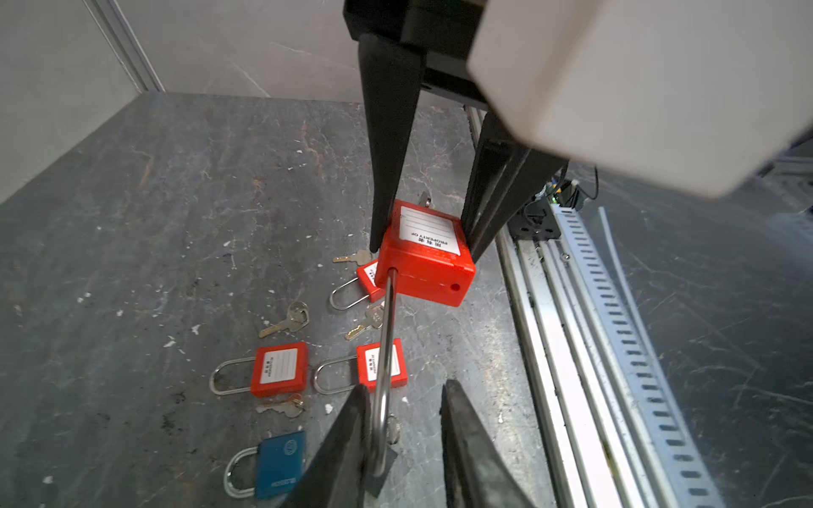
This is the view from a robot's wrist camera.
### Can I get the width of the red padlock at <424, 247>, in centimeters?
The red padlock at <424, 247>: about 3.9 centimeters.

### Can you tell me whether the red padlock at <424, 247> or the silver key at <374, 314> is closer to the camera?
The red padlock is nearer the lens.

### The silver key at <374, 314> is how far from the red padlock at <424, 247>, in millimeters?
I'd say 225 millimeters.

